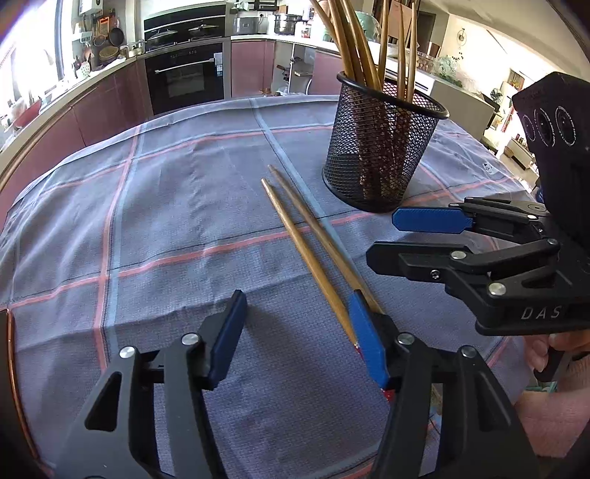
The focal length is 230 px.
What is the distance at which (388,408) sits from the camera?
0.291 ft

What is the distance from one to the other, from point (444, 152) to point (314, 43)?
1.168 meters

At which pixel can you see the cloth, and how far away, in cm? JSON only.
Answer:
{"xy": [177, 206], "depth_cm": 15.8}

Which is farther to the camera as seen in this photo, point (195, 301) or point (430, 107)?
point (430, 107)

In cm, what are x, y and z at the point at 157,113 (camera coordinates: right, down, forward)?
(-136.3, -121.5, 165.4)

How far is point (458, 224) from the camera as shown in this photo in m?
0.126

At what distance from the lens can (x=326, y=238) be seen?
5.96 inches

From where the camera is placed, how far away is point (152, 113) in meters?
1.614

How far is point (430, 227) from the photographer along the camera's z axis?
14.0 cm

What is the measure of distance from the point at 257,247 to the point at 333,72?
1166 millimetres

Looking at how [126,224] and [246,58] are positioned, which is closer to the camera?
[126,224]

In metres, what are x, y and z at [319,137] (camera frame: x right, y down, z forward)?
(0.026, -0.117, 0.244)

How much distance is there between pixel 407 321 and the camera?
0.122m

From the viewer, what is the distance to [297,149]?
22.2cm

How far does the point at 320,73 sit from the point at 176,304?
52.87 inches

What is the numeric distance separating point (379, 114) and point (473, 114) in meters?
0.971

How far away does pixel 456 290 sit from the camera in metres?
0.075

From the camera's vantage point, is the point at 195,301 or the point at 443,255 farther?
the point at 195,301
